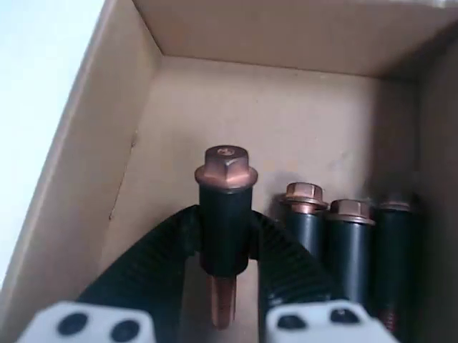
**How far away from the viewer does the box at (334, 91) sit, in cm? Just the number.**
17.4

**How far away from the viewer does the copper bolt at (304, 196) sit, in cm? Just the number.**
13.9

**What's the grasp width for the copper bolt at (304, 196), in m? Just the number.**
0.017

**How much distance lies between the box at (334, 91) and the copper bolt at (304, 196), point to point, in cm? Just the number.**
6.9

